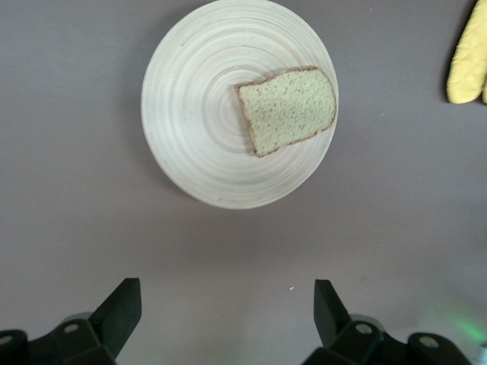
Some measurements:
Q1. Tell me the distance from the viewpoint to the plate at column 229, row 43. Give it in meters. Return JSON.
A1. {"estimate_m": 0.423}

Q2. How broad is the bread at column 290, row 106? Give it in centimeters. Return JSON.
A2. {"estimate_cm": 14.3}

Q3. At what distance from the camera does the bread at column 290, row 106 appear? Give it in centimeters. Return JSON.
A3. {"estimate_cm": 45.8}

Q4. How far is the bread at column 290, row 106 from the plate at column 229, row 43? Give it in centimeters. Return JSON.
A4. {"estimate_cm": 12.9}

